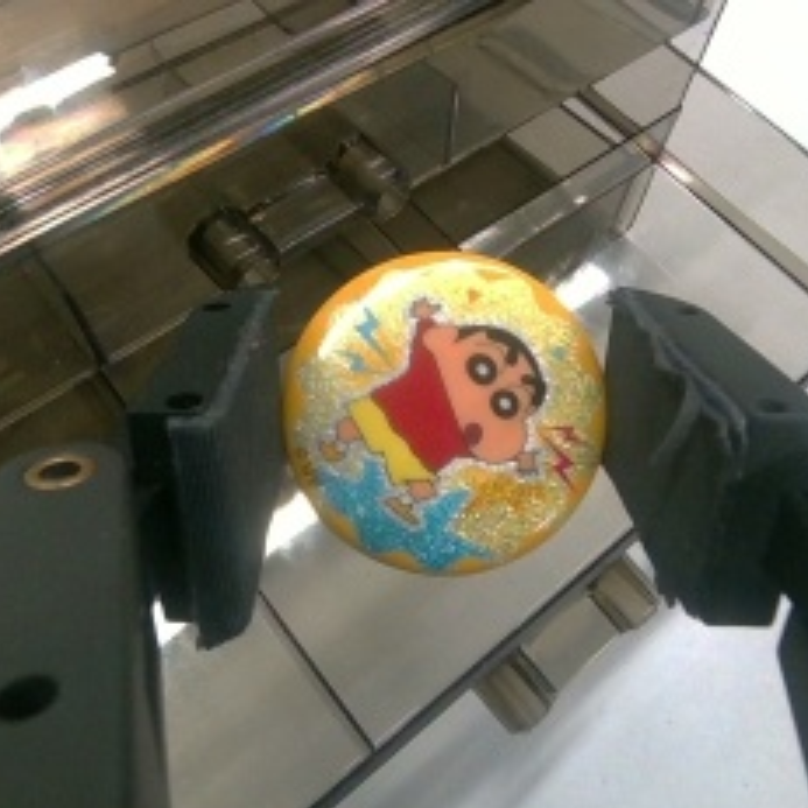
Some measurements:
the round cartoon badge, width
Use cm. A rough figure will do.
4 centimetres
